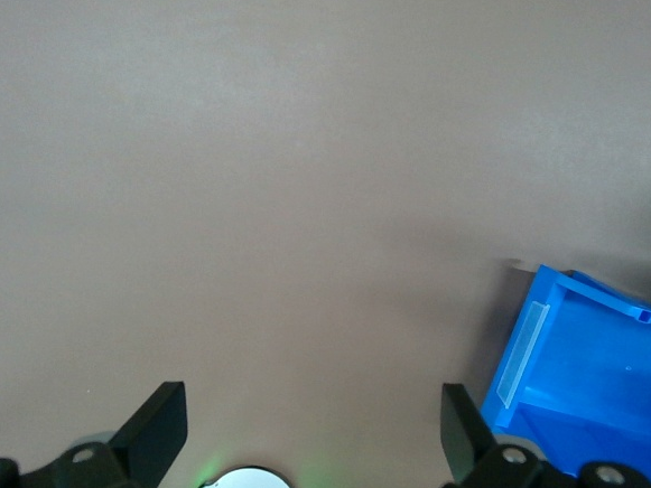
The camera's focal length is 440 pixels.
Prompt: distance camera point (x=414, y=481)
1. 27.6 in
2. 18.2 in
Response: 1. 27.6 in

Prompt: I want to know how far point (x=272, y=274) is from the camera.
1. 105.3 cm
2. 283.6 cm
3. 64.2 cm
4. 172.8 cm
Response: 3. 64.2 cm

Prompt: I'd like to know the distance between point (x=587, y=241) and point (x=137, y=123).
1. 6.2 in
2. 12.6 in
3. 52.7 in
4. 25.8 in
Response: 4. 25.8 in

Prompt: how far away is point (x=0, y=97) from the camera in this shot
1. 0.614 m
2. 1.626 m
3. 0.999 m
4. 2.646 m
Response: 1. 0.614 m

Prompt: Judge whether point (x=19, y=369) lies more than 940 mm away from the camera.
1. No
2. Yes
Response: 1. No

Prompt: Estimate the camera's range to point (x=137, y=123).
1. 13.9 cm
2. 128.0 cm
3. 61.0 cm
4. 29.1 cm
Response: 3. 61.0 cm

